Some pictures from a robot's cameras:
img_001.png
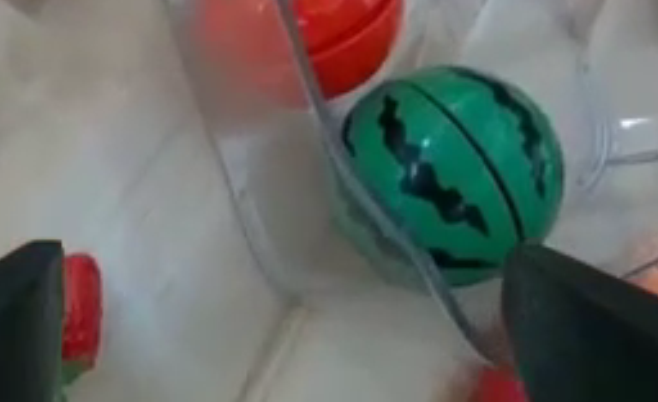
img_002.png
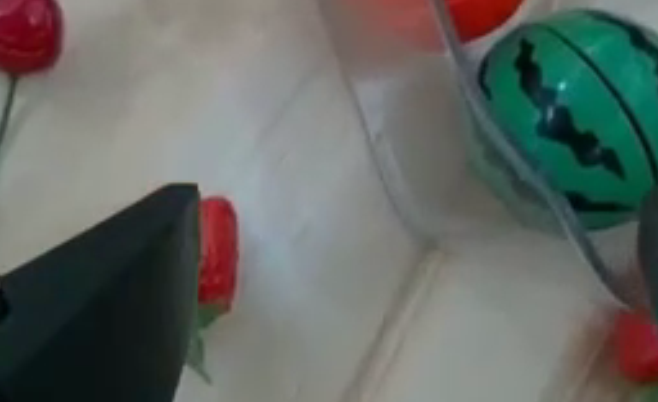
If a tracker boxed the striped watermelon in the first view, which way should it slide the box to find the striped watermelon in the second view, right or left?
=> Right.
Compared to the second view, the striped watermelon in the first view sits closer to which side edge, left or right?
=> Left.
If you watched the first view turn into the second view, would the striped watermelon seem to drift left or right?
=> Right.
